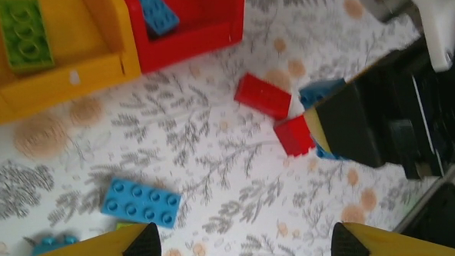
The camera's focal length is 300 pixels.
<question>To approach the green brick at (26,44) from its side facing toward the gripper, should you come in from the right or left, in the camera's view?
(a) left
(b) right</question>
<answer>(b) right</answer>
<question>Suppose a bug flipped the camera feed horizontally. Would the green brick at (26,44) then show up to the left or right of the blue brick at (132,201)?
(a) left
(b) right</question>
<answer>(b) right</answer>
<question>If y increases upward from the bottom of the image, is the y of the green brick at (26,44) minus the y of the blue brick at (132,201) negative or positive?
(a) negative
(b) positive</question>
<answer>(b) positive</answer>
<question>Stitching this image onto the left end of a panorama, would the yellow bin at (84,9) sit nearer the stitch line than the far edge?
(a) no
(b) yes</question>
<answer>(a) no</answer>
